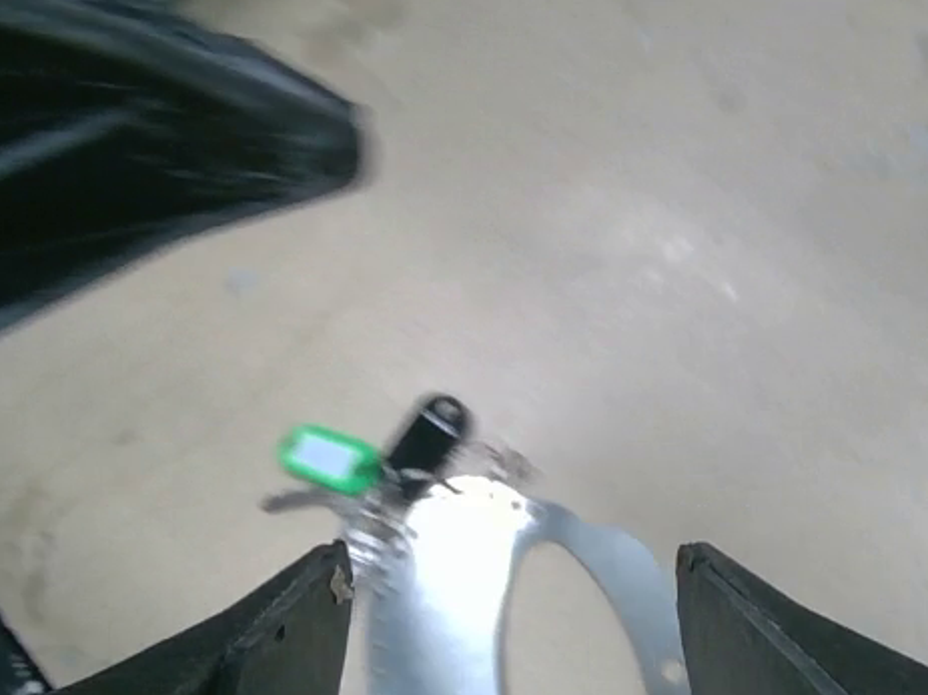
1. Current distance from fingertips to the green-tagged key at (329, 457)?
222 mm.
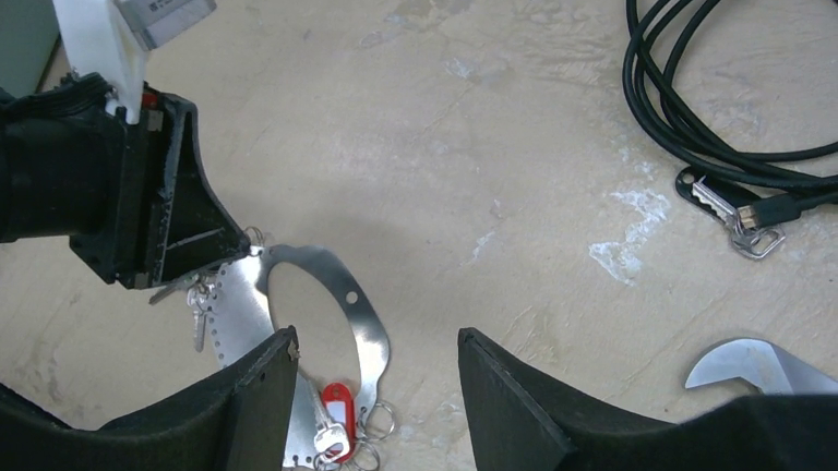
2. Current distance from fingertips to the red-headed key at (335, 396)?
180 mm.
